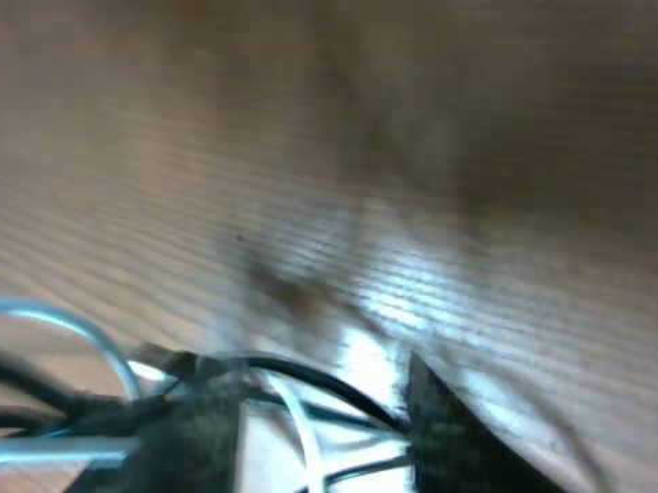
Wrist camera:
Determine whether the spot at pixel 529,234 is positioned farther from the camera than the spot at pixel 446,400.
Yes

Any idea how far the spot at pixel 529,234 is from the spot at pixel 111,325, in millimeters? No need to be exact. Answer in a sentence.
The spot at pixel 529,234 and the spot at pixel 111,325 sit about 182 mm from each other.

Which of the spot at pixel 624,21 and the spot at pixel 337,237 is at the front, depth-wise? Answer in a sentence.
Of the spot at pixel 624,21 and the spot at pixel 337,237, the shallower in depth is the spot at pixel 624,21.

